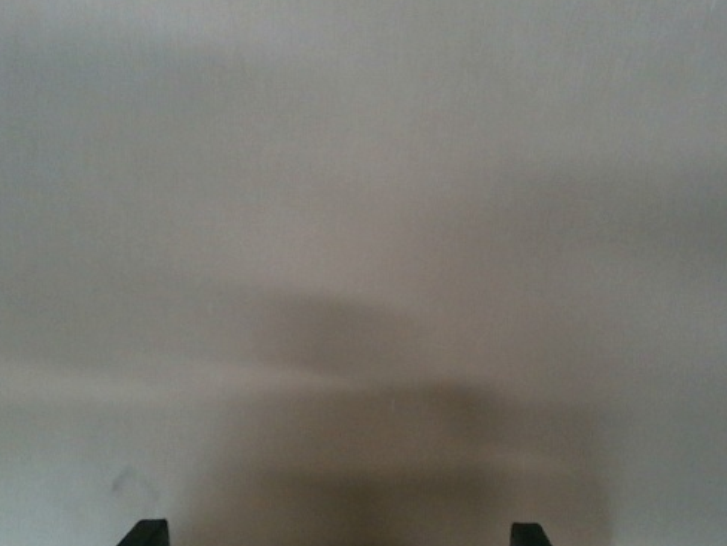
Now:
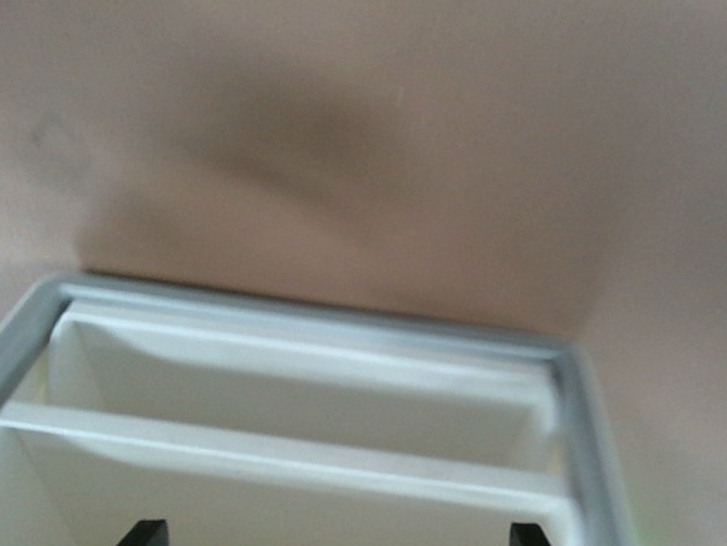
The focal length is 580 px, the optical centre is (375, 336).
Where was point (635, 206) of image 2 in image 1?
[613, 440]
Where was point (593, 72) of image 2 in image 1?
[537, 355]
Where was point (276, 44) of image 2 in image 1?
[290, 388]
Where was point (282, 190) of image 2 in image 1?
[315, 488]
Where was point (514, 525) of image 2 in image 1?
on the gripper
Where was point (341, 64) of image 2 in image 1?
[342, 391]
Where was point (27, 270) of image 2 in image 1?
out of view
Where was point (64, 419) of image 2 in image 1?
out of view
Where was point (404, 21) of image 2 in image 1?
[382, 354]
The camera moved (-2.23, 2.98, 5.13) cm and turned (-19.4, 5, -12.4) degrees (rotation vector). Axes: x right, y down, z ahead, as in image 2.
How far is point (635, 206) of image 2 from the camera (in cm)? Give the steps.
In image 1: (613, 440)
Lens distortion: small
With the camera's turn undone = (613, 440) rotated by (19.4, -5, 12.4) degrees = (547, 284)
Parallax in x = 547 - 635 = -88 px
Pixels from centre = 547 - 375 = 172 px
Depth = (focal length * move right - pixels from centre * move ahead) / parallax = (580 * (-2.23) - 172 * 5.13) / (-88) = (-1293.4 - 882.36) / (-88) = -2175.76 / (-88) = 24.7 cm
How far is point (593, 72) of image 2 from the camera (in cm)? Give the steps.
In image 1: (537, 355)
Lens distortion: small
With the camera's turn undone = (537, 355) rotated by (19.4, -5, 12.4) degrees = (502, 187)
Parallax in y = 187 - 72 = 115 px
Pixels from centre = 187 - 336 = -149 px
Depth = (focal length * move down - pixels from centre * move ahead) / parallax = (580 * 2.98 - (-149) * 5.13) / 115 = (1728.4 - (-764.37)) / 115 = 2492.77 / 115 = 21.7 cm
